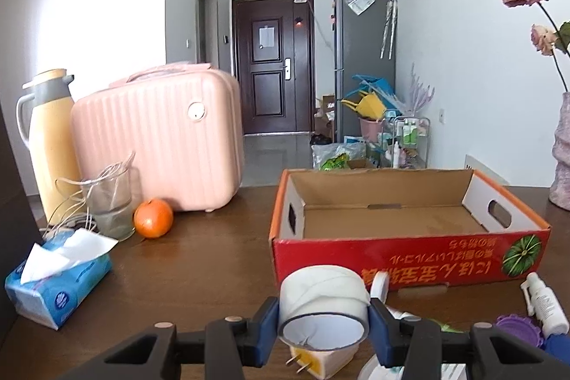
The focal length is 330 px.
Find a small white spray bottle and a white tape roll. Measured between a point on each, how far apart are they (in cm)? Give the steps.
Small white spray bottle: at (542, 301), depth ≈ 28.3 cm
White tape roll: at (325, 301), depth ≈ 13.3 cm
Gap in the image plane ≈ 23.6 cm
Depth gap = 28.3 - 13.3 = 15.0 cm
Total distance = √(gap in the image plane² + depth gap²) = √(23.6² + 15.0²) = 28.0 cm
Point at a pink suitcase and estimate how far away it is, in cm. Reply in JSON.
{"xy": [175, 113], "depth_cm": 44.2}
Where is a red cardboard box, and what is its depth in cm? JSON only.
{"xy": [430, 227], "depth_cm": 48.7}
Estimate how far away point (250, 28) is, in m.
3.986
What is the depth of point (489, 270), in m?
0.343
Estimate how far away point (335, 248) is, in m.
0.315
